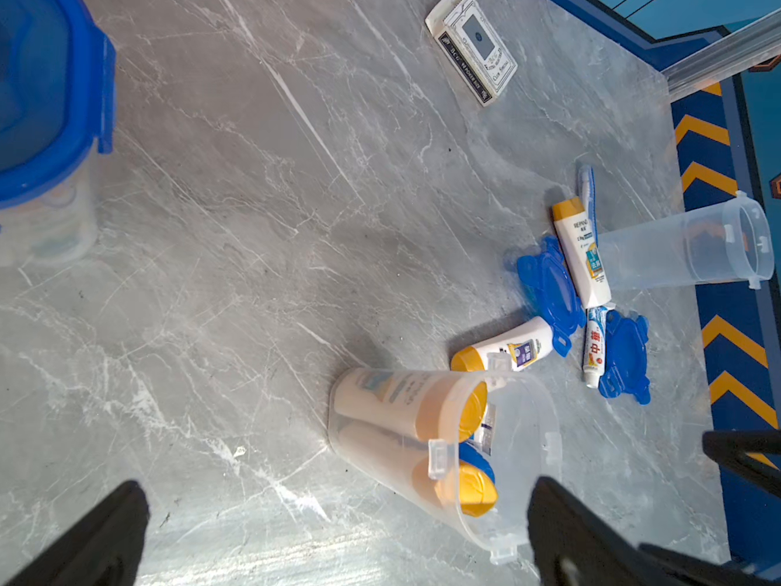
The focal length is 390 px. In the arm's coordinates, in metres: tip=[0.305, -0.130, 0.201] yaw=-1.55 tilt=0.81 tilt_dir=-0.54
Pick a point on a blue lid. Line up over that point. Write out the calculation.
Blue lid: pixel (545, 278)
Spot straight below the gripper: (202, 412)
Error right in the picture ≈ 0.343 m
Error up in the picture ≈ 0.110 m
Picture right, in the arm's axes = (cos(yaw), sin(yaw)) = (cos(-1.55), sin(-1.55)) = (0.021, -1.000)
Picture up, in the arm's axes = (-sin(yaw), cos(yaw)) = (1.000, 0.021)
Move = error right * picture right + error up * picture up = 0.343 * (0.021, -1.000) + 0.110 * (1.000, 0.021) = (0.117, -0.341) m
Goal = tip + move = (0.305, -0.130) + (0.117, -0.341) = (0.422, -0.471) m
Length of the move = sqrt(0.117^2 + (-0.341)^2) = 0.361 m
Lined up before the move (within 0.02 m)? 0.361 >= 0.02, so no
